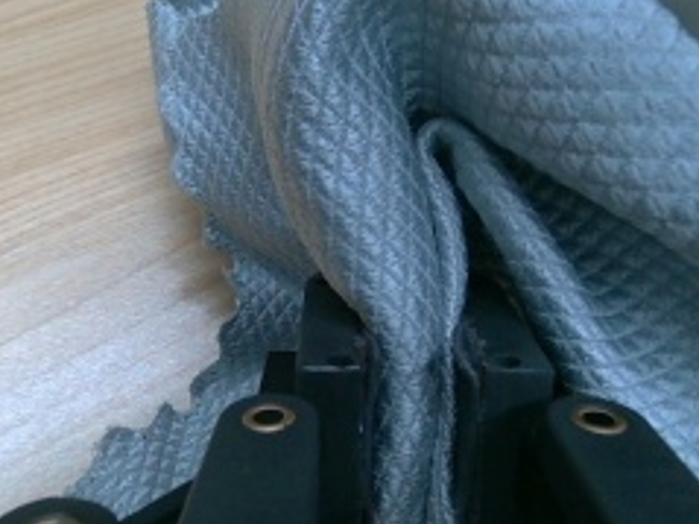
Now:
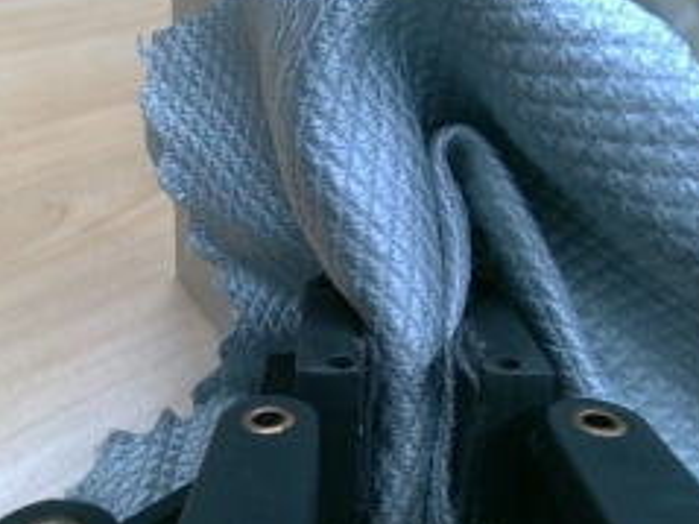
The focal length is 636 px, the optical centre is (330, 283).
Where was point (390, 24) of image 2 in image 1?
moved
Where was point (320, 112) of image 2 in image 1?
moved
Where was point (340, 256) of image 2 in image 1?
moved
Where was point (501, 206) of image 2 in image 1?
moved
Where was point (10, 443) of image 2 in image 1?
out of view
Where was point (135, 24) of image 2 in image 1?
out of view
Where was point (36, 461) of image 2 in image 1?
[15, 295]
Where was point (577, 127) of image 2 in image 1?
moved
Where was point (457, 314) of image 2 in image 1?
moved
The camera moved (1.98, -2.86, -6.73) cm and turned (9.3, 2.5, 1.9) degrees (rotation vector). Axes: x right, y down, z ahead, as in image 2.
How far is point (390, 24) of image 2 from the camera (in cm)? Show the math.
Match in image 1: it moved, so can't triangulate
Estimated depth ≈ 8.5 cm
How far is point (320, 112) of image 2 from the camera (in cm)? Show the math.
Match in image 1: it moved, so can't triangulate
Estimated depth ≈ 8.4 cm
